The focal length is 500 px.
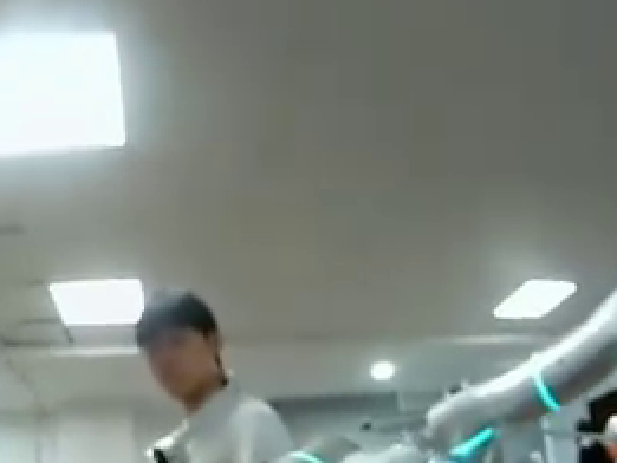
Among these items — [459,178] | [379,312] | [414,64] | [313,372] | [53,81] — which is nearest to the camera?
[53,81]

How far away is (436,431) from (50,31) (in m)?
1.682

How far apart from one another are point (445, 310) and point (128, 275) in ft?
9.015

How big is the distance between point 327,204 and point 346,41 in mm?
1055

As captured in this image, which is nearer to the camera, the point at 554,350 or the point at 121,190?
the point at 554,350

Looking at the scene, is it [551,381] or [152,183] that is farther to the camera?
[152,183]

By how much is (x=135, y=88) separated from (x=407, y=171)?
143.0 cm

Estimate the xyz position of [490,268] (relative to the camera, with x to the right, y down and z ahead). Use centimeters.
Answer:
(143.2, 21.1, 374.1)

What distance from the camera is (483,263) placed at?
3662 millimetres

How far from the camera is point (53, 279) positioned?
9.150ft

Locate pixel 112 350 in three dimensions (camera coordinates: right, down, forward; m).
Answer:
(-1.564, 0.946, 3.712)

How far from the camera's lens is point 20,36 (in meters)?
1.483

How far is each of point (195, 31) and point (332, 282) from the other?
216.2 cm

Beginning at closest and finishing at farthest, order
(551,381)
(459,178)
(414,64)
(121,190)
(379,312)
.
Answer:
(551,381), (414,64), (121,190), (459,178), (379,312)

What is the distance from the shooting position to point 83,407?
444.5 centimetres

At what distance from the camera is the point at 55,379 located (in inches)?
153.66

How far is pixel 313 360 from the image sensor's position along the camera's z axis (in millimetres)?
4515

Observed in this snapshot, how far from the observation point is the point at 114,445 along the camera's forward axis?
434.4 centimetres

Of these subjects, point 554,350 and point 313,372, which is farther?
point 313,372

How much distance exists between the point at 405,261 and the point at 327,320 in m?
0.957

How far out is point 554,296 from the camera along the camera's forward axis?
4.430 metres

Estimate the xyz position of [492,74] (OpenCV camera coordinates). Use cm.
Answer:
(87.2, -73.7, 211.6)

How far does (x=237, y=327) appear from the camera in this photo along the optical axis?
3.866m
